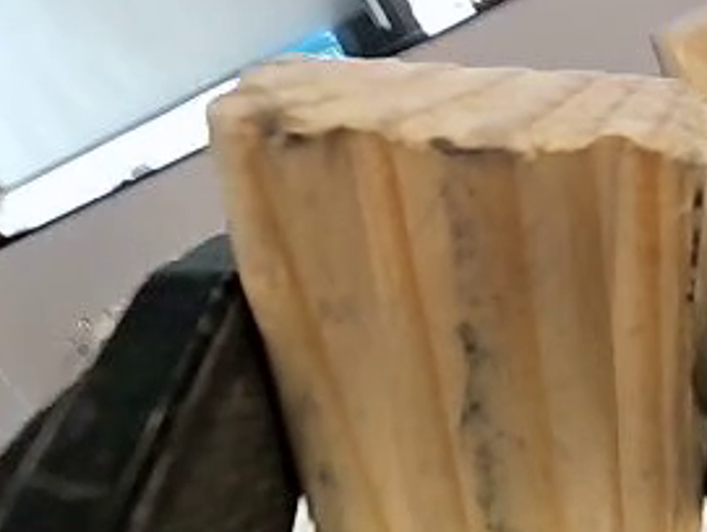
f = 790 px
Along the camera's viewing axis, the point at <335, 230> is 67 mm out.
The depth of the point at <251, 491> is 72 mm.
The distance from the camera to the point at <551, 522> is 76 mm.
